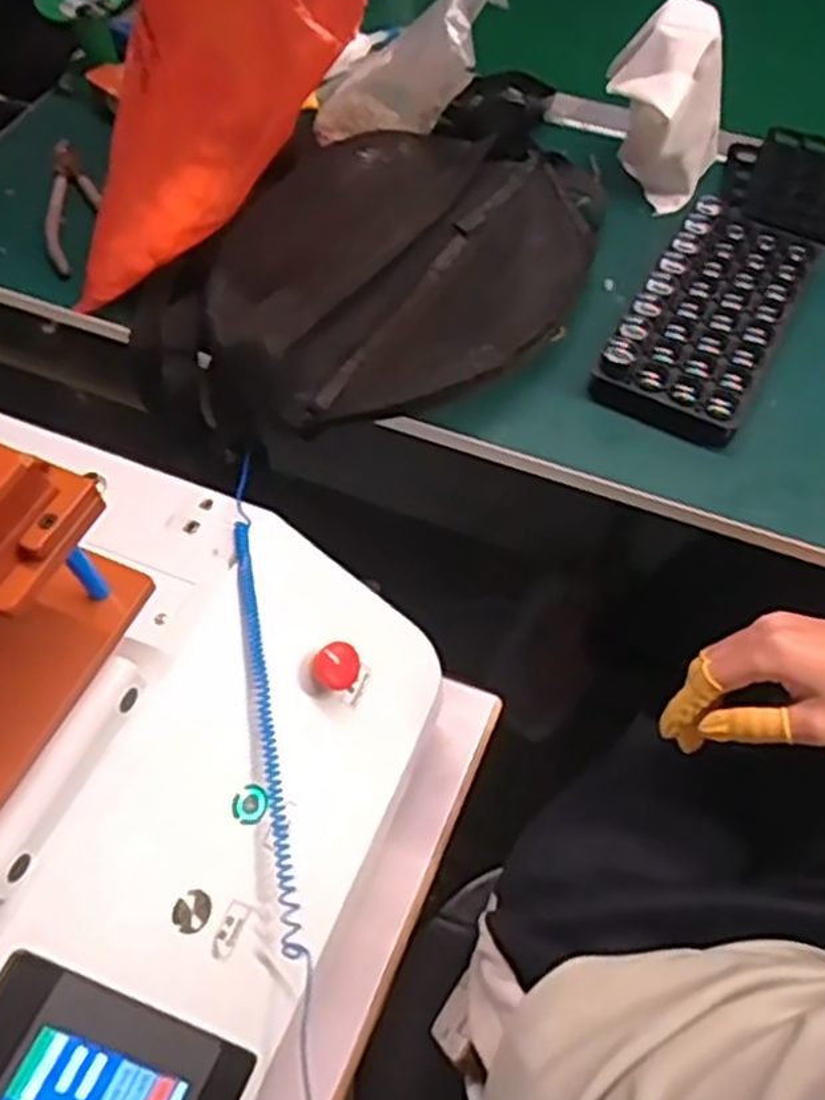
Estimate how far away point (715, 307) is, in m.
0.595
